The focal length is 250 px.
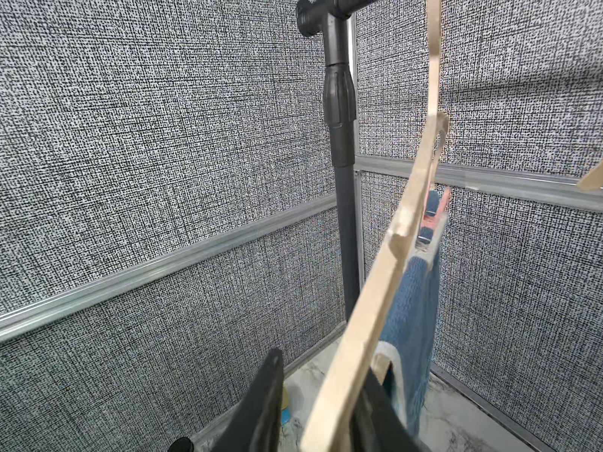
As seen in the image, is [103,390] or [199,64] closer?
[199,64]

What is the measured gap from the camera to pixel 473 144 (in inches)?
17.08

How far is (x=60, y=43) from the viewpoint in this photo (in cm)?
35.0

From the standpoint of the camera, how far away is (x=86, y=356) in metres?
0.475

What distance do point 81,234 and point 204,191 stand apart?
0.196m

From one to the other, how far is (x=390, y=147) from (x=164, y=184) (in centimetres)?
48.2

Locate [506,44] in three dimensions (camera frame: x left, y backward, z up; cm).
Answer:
(-30.8, -35.6, 25.5)

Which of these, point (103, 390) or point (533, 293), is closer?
point (533, 293)

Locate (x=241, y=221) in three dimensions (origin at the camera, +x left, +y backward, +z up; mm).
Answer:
(133, -568, 11)

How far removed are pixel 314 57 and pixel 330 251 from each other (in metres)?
0.473

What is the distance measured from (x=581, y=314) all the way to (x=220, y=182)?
0.659 meters

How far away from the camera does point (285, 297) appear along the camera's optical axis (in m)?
0.699

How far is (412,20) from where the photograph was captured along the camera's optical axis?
1.501ft

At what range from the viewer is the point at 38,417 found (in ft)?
1.505

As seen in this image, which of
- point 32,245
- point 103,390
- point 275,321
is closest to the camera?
point 32,245

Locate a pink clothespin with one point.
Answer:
(432, 219)

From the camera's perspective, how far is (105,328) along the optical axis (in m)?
0.481

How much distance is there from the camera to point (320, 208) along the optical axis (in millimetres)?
668
